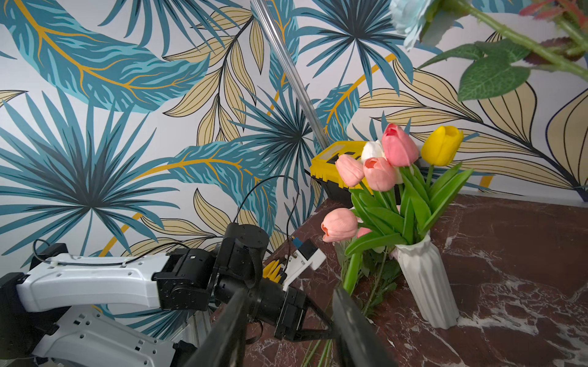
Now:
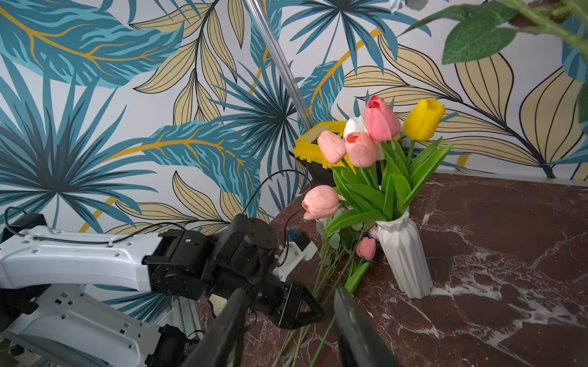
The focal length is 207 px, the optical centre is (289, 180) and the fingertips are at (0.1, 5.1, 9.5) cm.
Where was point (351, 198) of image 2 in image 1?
[369, 221]
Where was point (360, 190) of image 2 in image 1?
[378, 213]
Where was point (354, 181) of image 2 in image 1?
[372, 204]
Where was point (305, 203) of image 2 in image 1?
[324, 226]
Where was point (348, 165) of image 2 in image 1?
[366, 188]
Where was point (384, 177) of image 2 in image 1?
[403, 200]
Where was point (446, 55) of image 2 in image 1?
[461, 93]
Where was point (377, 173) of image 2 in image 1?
[396, 195]
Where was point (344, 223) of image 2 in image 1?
[363, 246]
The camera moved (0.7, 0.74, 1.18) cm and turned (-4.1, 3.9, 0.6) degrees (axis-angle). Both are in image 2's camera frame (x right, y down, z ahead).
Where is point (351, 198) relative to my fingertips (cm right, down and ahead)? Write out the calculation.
Same point in image 1: (369, 221)
Lens distortion: small
Without the rotation = (369, 221) rotated by (4.1, -3.9, -0.6) degrees = (353, 204)
Parallax in y = 204 - 198 = 6 px, too small to triangulate
Depth by eye ≈ 27.6 cm
Right of the camera = (x - centre x) · depth / focal length = (351 - 289) · 27.6 / 207 = 8.3 cm
Down from the camera = (y - centre y) · depth / focal length = (198 - 180) · 27.6 / 207 = 2.4 cm
Offset = (right, down, depth) - fingertips = (8.3, 2.4, 27.6) - (0.1, 5.1, 9.5) = (8.2, -2.7, 18.1) cm
Is that point where the fingertips would close? no
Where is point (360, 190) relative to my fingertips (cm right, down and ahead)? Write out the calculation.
Same point in image 1: (378, 213)
Lens distortion: small
Without the rotation = (378, 213) rotated by (4.1, -3.9, -0.6) degrees = (361, 196)
Parallax in y = 196 - 190 = 6 px, too small to triangulate
Depth by eye ≈ 26.8 cm
Right of the camera ≈ 9.3 cm
Down from the camera ≈ 1.1 cm
Offset = (right, down, depth) - fingertips = (9.3, 1.1, 26.8) - (0.1, 5.1, 9.5) = (9.2, -4.0, 17.3) cm
Is that point where the fingertips would close? no
